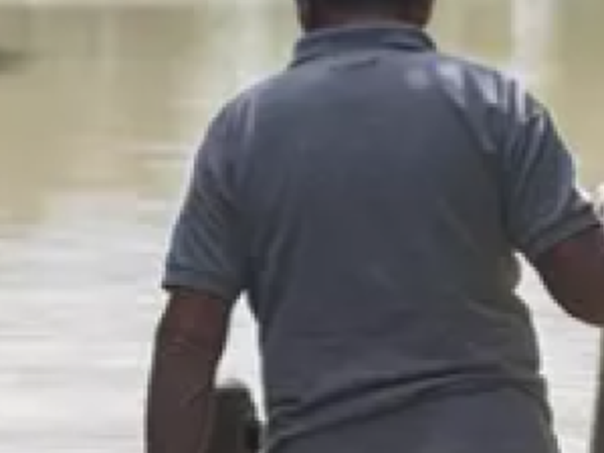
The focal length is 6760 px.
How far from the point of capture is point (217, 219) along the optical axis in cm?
907

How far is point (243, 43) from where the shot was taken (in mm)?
65698

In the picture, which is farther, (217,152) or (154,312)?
(154,312)

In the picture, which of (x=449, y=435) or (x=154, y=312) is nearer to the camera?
(x=449, y=435)

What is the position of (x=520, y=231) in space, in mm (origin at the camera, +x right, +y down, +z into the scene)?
(289, 7, 8964)

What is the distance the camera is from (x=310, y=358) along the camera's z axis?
9025mm

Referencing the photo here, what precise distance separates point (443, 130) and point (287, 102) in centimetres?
22

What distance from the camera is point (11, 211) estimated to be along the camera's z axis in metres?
34.0

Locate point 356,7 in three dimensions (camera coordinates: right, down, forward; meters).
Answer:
(0.07, -0.30, 9.17)

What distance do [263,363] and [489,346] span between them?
1.54 ft

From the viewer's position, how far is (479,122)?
29.4 ft

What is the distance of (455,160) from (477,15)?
69.8 m

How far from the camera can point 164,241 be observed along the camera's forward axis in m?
31.0

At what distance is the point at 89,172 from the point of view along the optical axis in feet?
126

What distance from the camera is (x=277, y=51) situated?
62.4 meters

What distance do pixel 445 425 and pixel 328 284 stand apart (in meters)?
0.25

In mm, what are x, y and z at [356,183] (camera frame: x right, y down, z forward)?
(72, -57, 8923)

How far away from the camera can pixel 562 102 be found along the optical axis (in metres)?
49.7

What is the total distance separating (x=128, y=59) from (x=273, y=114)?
167 feet

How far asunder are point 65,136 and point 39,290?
15.6 m
